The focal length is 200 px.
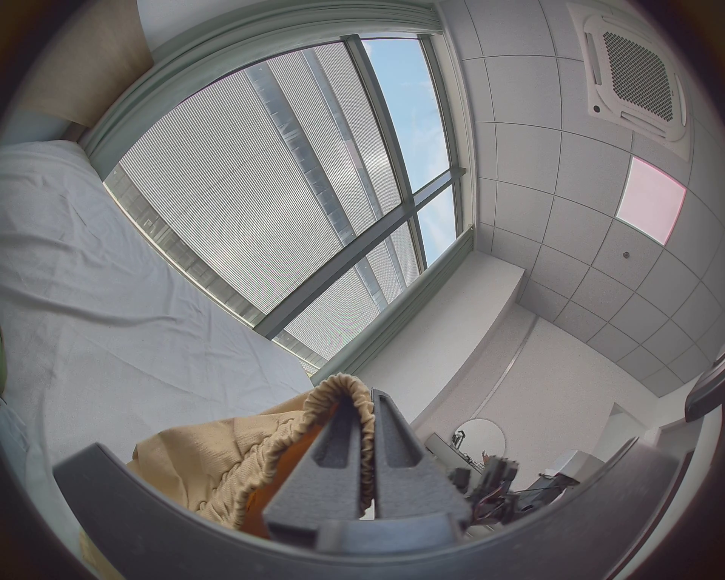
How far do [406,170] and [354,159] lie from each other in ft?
1.683

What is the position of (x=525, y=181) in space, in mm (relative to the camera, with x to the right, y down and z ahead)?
(1567, -1055, 1381)

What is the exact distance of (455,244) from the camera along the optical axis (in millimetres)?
2262

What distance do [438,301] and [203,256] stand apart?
232.8cm

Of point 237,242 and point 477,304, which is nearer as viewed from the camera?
point 237,242

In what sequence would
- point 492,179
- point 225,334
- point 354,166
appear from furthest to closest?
1. point 492,179
2. point 354,166
3. point 225,334

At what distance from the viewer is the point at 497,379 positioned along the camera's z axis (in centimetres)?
210.3

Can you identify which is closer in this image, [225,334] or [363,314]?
[225,334]

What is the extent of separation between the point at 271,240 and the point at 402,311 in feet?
4.760

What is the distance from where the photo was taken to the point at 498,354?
89.67 inches

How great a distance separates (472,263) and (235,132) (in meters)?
2.850

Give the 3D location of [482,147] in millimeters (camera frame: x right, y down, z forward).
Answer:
(1209, -1440, 1503)

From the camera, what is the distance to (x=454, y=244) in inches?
88.84

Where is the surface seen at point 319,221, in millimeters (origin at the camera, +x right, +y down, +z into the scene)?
(-298, -483, 1311)

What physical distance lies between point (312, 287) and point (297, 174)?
0.777 meters

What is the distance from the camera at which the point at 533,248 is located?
5.870 feet

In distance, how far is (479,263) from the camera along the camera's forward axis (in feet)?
8.069

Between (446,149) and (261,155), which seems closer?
(261,155)

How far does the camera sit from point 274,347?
125.7 centimetres

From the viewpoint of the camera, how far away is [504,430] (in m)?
1.718

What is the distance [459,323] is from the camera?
6.738 feet

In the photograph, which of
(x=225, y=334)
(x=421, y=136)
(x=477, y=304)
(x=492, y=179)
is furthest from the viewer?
(x=477, y=304)

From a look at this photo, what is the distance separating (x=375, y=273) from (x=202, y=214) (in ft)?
4.540
